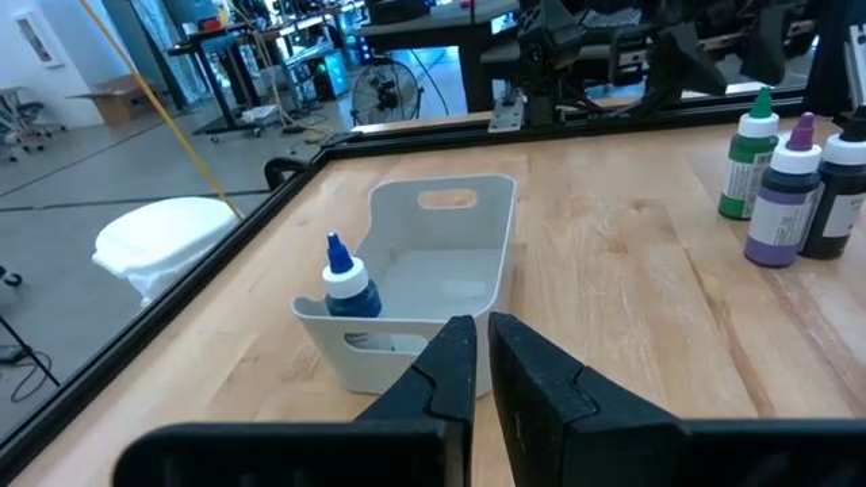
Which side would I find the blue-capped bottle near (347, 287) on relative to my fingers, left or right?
left
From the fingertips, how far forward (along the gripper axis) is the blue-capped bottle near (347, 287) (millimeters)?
155 millimeters
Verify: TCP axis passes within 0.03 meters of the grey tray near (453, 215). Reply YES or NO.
NO
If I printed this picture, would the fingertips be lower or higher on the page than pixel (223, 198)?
lower
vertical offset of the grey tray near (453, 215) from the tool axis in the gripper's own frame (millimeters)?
65 millimeters down
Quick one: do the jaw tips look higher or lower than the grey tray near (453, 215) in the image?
lower
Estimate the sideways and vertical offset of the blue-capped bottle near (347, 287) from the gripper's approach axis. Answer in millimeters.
67 millimeters to the left, 62 millimeters down
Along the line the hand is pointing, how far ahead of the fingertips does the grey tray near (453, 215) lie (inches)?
13.1 inches
